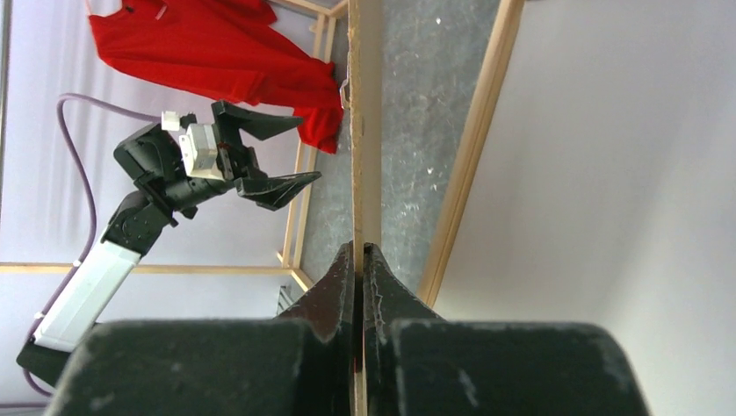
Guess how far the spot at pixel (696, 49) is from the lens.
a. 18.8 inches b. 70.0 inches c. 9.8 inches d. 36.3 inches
c. 9.8 inches
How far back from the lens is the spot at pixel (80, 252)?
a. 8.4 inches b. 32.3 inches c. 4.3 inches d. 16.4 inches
b. 32.3 inches
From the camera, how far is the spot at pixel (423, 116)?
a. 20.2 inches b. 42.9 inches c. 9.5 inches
a. 20.2 inches
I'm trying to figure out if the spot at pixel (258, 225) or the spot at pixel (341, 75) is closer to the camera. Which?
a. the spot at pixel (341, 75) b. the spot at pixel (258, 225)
a. the spot at pixel (341, 75)
